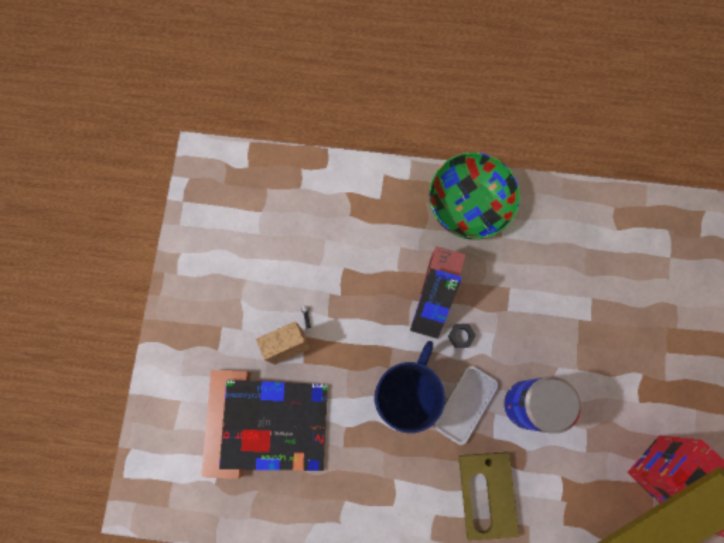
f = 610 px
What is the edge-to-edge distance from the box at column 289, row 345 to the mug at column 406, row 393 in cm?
10 centimeters
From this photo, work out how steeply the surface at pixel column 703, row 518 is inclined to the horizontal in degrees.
38 deg
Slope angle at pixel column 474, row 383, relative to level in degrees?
0 deg
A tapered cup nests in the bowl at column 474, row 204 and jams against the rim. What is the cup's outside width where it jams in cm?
12 centimeters
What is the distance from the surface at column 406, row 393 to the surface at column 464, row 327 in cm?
12 centimeters
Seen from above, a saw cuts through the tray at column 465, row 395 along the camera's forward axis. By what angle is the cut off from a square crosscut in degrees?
58 deg
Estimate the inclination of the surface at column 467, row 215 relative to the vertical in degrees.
90 deg
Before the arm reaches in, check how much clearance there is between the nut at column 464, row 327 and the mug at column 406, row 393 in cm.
4 centimeters
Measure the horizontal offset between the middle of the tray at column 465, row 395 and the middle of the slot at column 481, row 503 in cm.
13 centimeters
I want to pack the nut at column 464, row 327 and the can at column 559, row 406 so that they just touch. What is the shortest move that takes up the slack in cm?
8 centimeters
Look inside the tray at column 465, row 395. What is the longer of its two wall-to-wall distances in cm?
9 centimeters
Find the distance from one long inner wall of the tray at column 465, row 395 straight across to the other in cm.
4 centimeters
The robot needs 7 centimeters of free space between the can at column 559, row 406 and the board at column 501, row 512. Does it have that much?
nope
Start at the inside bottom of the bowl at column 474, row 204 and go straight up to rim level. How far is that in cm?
4 centimeters
